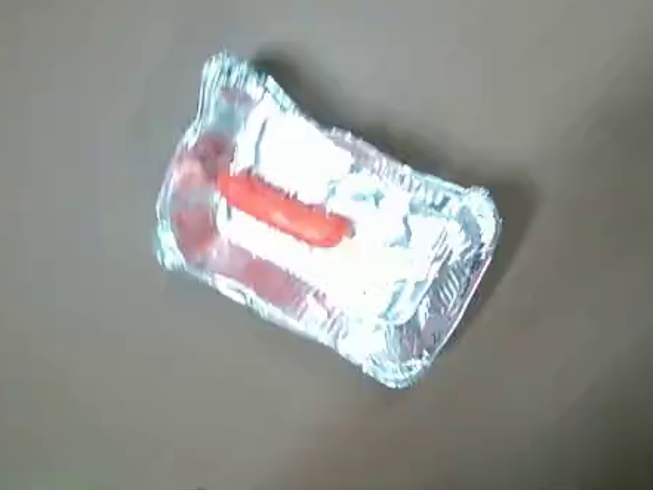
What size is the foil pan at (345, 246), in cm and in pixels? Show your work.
Real size ≈ 22.8 cm
Opposite edges: (177, 149), (467, 303)
Size in pixels = √((467 - 177)² + (303 - 149)²) = 328 px
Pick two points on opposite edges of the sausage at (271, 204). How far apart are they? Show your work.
Real size ≈ 10.1 cm
Opposite edges: (218, 180), (343, 238)
Size in pixels = √((343 - 218)² + (238 - 180)²) = 138 px
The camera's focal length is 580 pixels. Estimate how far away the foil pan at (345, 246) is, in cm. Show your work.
Distance from the camera = focal length × real size / size in pixels = 580 × 22.8 / 328 = 40.3 cm
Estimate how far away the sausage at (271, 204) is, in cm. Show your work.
Distance from the camera = focal length × real size / size in pixels = 580 × 10.1 / 138 = 42.4 cm
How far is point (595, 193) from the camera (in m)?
0.41
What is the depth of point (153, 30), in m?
0.40
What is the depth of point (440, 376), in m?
0.47
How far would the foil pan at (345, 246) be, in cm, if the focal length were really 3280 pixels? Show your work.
Distance from the camera = focal length × real size / size in pixels = 3280 × 22.8 / 328 = 228.0 cm
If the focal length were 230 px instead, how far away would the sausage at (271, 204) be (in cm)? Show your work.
Distance from the camera = focal length × real size / size in pixels = 230 × 10.1 / 138 = 16.8 cm
